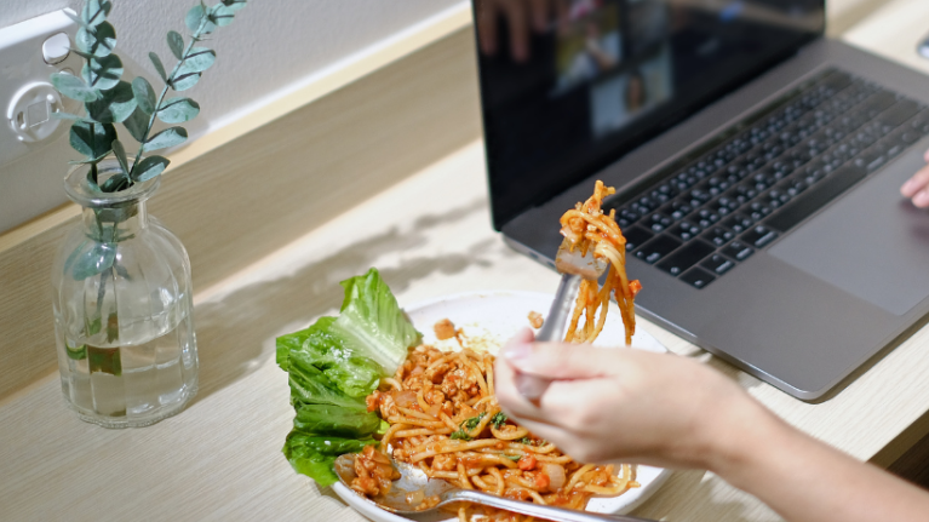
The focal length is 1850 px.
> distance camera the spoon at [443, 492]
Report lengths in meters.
0.898 metres
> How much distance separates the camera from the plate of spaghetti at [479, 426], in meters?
0.927 metres
